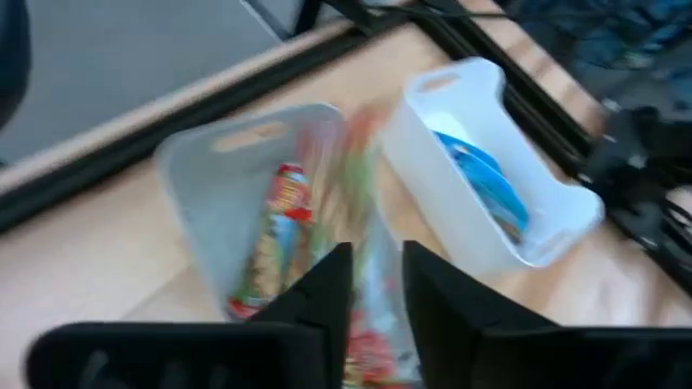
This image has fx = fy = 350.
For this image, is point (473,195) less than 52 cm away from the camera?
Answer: Yes.
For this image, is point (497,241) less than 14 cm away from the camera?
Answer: No.
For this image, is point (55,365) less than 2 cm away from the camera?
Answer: No.
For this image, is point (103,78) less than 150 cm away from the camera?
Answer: Yes.
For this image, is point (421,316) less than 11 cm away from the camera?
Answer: Yes.
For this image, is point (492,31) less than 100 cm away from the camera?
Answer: Yes.
